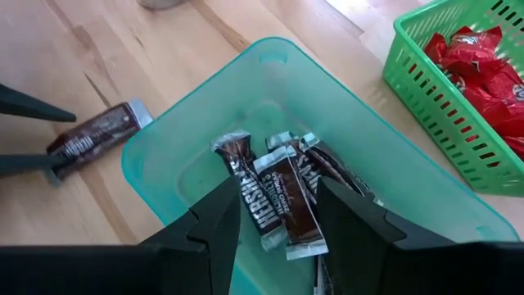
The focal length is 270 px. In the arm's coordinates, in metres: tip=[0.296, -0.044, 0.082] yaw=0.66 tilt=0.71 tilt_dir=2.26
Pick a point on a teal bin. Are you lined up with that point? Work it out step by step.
Teal bin: pixel (164, 147)
Spot straight below the gripper: (279, 211)
Offset right in the picture: about -0.073 m
Offset up in the picture: about 0.038 m
Picture right, in the arm's axes = (cos(yaw), sin(yaw)) = (cos(0.66), sin(0.66)) = (0.790, 0.613)
Picture up, in the arm's axes = (-sin(yaw), cos(yaw)) = (-0.613, 0.790)
Move = offset right * picture right + offset up * picture up = -0.073 * (0.790, 0.613) + 0.038 * (-0.613, 0.790) = (-0.081, -0.015) m
Goal = tip + move = (0.296, -0.044) + (-0.081, -0.015) = (0.215, -0.059) m
Distance to move = sqrt((-0.081)^2 + (-0.015)^2) = 0.082 m
Lined up (within 0.02 m)? 0.082 >= 0.02, so no
